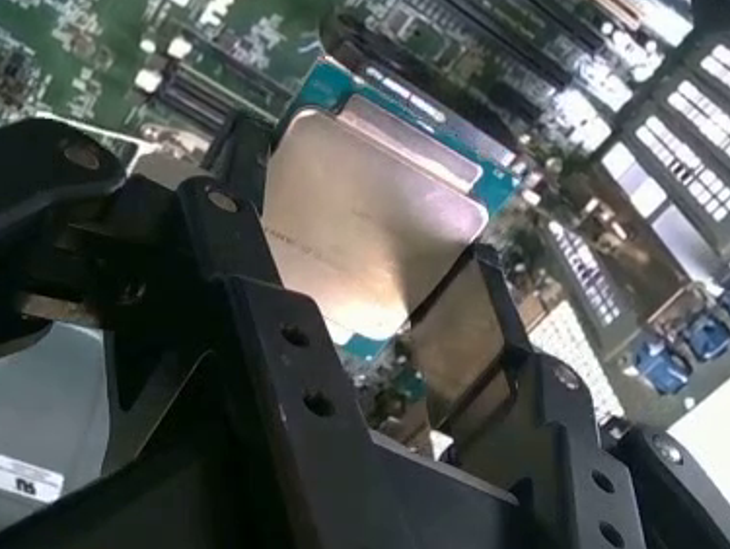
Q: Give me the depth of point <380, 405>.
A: Depth: 46.8 centimeters.
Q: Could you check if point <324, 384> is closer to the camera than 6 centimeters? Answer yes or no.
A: no
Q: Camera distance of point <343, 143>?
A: Approximately 13.3 centimeters.
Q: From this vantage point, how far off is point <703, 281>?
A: Around 30.3 centimeters.
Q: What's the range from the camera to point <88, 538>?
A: Somewhere near 6.3 centimeters.
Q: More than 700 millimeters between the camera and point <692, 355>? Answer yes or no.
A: no
